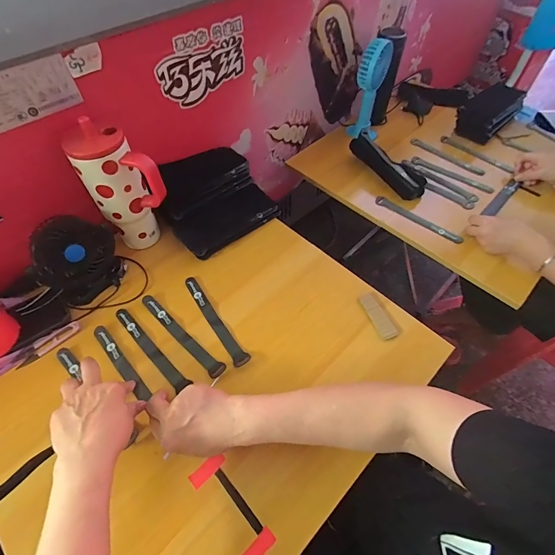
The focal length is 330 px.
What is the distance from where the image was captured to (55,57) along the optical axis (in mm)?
432

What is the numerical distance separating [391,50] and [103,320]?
2.613 ft

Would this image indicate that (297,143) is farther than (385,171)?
Yes

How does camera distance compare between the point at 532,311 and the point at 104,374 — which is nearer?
the point at 104,374

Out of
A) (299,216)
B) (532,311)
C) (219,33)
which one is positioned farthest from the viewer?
(299,216)

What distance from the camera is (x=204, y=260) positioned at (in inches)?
24.32

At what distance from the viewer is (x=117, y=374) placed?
0.496 meters

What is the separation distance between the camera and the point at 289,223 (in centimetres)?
118.0

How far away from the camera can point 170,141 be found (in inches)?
23.73

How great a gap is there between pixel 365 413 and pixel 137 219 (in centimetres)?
47.1

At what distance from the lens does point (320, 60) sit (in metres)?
0.762

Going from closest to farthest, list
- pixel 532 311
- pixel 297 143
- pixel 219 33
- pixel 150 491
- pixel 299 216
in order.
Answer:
pixel 150 491
pixel 219 33
pixel 532 311
pixel 297 143
pixel 299 216

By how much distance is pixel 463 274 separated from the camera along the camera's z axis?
0.664 metres

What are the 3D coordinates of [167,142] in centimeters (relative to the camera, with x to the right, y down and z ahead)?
(-19.9, -24.5, 59.8)

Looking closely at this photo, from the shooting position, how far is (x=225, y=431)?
385mm

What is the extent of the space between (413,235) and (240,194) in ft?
1.251

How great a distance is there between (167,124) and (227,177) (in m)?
0.142

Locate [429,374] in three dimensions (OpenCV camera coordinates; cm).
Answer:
(22.8, 14.5, 49.4)

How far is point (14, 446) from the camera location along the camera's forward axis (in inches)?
17.68

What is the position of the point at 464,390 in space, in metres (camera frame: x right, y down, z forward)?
(0.603, 0.364, 1.065)

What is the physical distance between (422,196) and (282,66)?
423 millimetres

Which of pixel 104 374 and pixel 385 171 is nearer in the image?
pixel 104 374

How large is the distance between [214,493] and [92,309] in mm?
350
